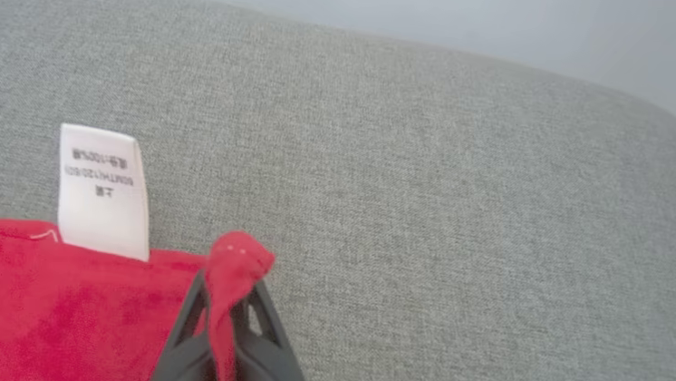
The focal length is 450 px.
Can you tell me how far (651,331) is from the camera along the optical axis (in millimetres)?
188

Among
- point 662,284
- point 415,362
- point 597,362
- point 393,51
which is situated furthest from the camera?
point 393,51

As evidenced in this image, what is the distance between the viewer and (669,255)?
0.221 meters

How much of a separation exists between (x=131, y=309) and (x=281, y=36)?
164 mm

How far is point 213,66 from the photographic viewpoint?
0.204 m

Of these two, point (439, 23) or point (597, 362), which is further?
point (439, 23)

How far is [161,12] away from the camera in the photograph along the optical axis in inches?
8.69

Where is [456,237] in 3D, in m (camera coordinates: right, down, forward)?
(0.045, 0.019, 0.184)

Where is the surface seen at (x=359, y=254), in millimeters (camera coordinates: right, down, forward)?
(8, 23, 163)

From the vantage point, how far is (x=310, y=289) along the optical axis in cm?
14.7

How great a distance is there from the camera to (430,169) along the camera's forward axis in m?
0.204

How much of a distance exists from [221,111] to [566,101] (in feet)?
0.627

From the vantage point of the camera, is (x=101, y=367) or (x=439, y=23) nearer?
(x=101, y=367)

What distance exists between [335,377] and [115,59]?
160 mm

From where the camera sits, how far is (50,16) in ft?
0.646

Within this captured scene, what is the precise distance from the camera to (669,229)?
23.3 cm

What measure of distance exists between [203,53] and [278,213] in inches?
3.69

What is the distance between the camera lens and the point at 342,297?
0.491 feet

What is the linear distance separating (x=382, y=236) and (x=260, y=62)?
0.103 metres

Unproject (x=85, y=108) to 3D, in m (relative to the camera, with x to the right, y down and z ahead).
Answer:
(-0.098, -0.034, 0.166)

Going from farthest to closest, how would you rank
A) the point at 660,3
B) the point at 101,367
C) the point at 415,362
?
the point at 660,3 > the point at 415,362 > the point at 101,367

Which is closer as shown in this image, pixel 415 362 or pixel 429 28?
pixel 415 362

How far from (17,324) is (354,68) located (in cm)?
18.6
